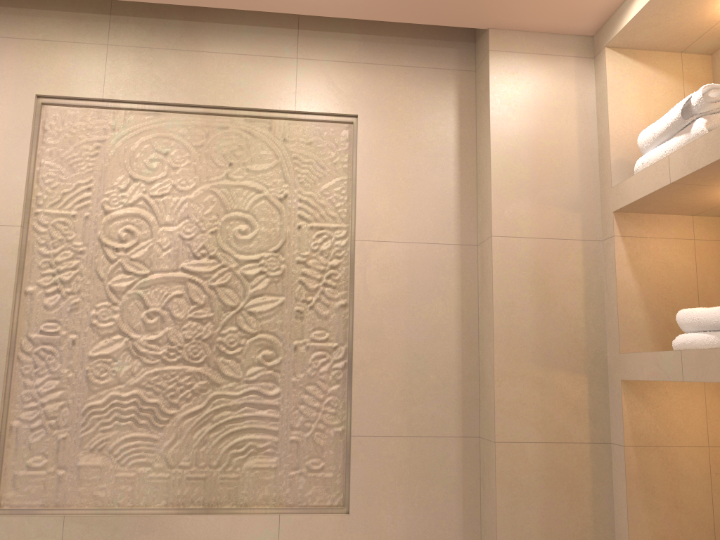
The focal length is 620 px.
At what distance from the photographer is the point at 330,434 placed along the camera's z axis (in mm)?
2013

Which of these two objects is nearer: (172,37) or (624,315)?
(624,315)

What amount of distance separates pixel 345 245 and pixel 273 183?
1.06 ft

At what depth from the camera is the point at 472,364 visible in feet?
6.80

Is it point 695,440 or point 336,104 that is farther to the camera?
point 336,104

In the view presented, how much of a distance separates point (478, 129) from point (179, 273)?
44.7 inches

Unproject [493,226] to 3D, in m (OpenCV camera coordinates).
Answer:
(0.43, -0.14, 2.00)

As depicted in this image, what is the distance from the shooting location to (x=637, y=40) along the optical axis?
2021 mm

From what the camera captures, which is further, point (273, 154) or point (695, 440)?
point (273, 154)

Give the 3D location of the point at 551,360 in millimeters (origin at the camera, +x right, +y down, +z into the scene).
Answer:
(600, 283, 1951)

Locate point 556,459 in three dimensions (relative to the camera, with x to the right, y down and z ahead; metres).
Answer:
(0.60, 0.58, 1.90)

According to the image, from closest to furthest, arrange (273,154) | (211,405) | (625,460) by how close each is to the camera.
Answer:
1. (625,460)
2. (211,405)
3. (273,154)

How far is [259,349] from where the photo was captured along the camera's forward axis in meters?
2.03

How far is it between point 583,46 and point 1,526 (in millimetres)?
2400

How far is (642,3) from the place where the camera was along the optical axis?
185cm

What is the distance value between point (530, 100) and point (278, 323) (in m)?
1.12

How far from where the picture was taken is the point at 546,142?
2.07 meters

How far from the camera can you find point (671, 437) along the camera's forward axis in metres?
1.87

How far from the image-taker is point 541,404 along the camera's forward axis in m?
1.92

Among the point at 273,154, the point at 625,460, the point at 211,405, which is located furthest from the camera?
the point at 273,154

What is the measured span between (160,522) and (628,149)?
188 centimetres

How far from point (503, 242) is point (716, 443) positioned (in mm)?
877

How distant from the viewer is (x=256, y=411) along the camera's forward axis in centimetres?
200
